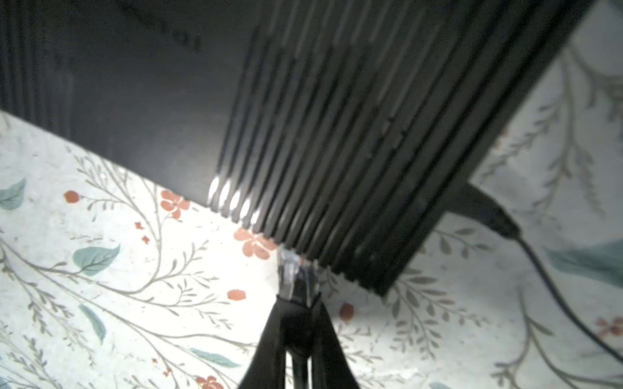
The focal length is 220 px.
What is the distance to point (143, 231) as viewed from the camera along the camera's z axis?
0.096 m

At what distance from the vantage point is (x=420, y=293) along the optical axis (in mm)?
85

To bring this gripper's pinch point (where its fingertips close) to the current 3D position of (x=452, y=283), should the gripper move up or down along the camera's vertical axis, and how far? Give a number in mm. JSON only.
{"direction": "up", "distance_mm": 18}

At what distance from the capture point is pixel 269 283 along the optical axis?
0.095m

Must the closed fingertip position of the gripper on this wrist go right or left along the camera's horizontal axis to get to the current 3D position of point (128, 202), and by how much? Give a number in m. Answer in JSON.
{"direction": "left", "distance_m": 0.072}

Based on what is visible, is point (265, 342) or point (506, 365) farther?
point (506, 365)

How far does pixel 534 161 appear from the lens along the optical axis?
6.5cm

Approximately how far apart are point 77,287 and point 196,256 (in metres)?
0.077

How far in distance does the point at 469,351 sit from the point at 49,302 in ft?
0.701

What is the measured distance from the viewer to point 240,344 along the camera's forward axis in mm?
109

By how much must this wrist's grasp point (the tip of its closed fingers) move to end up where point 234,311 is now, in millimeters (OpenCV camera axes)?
(-30, 3, 9)

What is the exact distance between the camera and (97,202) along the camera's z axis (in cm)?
9.5

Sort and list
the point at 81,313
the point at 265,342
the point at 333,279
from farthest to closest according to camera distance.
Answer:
the point at 81,313, the point at 333,279, the point at 265,342

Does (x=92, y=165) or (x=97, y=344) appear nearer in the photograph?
(x=92, y=165)

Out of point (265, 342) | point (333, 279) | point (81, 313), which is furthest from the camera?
point (81, 313)

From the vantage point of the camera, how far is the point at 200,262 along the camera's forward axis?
9.7 cm

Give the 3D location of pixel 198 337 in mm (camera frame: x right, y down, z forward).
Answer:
(-52, 72, 113)

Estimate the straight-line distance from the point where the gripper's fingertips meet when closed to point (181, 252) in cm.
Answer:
5.7

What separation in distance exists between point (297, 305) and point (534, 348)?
0.310 feet

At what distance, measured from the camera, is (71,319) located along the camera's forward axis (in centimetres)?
12.5

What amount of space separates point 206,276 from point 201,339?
0.129ft

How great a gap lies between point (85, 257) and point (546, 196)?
188 mm

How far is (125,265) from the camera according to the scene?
0.105 metres

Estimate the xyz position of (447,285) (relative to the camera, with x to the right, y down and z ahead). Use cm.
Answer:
(5.5, 3.4, 8.2)

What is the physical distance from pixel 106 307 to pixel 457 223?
170 mm

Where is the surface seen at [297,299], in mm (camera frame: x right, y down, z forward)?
(-1, 36, 76)

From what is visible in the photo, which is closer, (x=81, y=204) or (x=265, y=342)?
(x=265, y=342)
